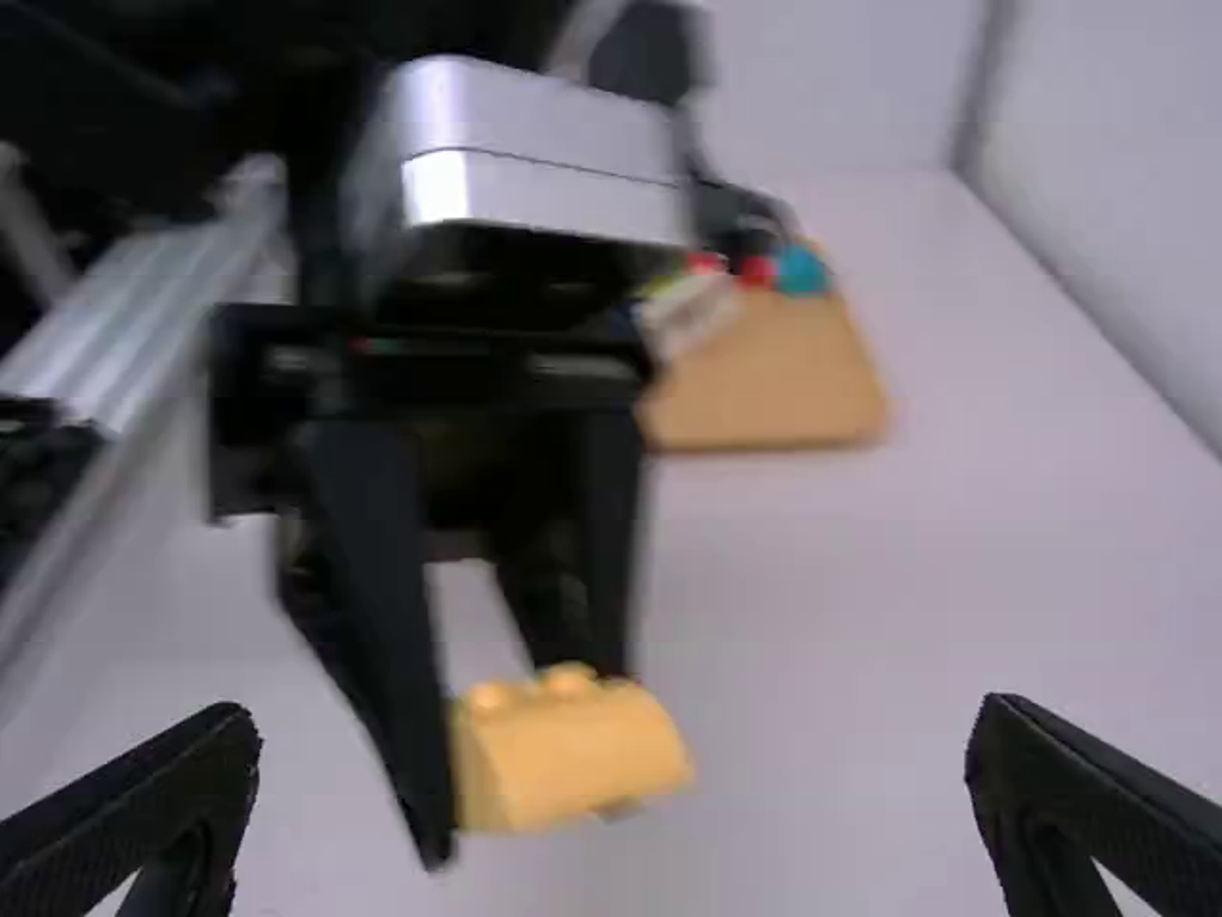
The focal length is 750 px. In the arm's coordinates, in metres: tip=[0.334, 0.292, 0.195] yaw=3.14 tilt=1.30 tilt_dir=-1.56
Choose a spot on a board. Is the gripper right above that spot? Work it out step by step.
Board: pixel (764, 394)
Going straight down, the gripper lands: below the image
Gap right in the image ~ 0.089 m
Gap up in the image ~ 0.365 m
Image right, in the arm's axes = (cos(yaw), sin(yaw)) = (cos(3.14), sin(3.14)) = (-1.000, 0.002)
Image up, in the arm's axes = (-sin(yaw), cos(yaw)) = (-0.002, -1.000)
Move = gap right * image right + gap up * image up = 0.089 * (-1.000, 0.002) + 0.365 * (-0.002, -1.000) = (-0.090, -0.365) m
New position = tip + move = (0.334, 0.292) + (-0.090, -0.365) = (0.244, -0.073) m
Length of the move = sqrt((-0.090)**2 + (-0.365)**2) = 0.376 m
Lined up (within 0.02 m)? 0.376 >= 0.02, so no
